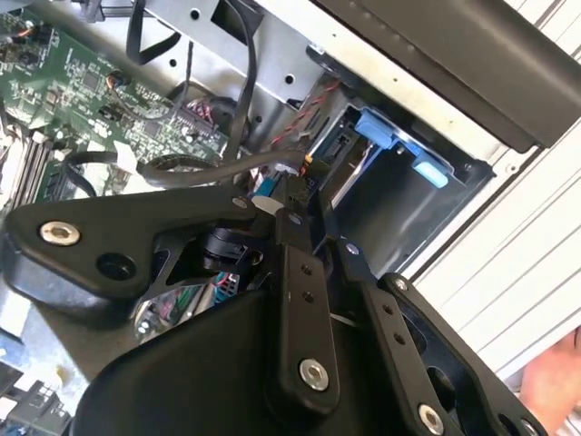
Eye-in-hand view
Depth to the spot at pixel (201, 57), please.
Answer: 28.4 centimeters from the camera.
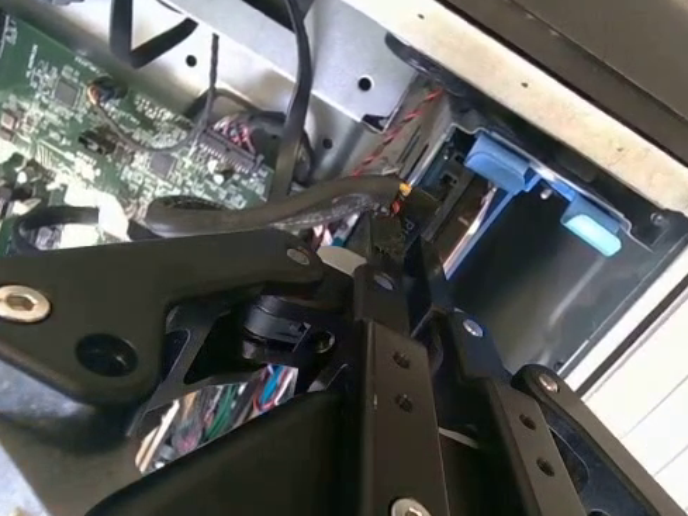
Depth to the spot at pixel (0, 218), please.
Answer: 31.7 centimeters from the camera.
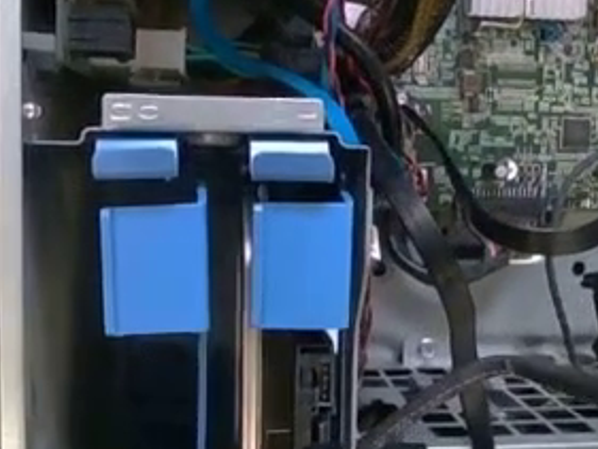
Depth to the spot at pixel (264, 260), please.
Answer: 17.1 centimeters from the camera.
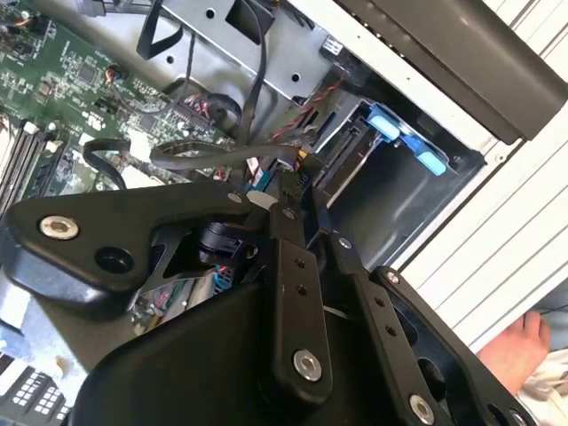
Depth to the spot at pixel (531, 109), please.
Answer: 15.6 centimeters from the camera.
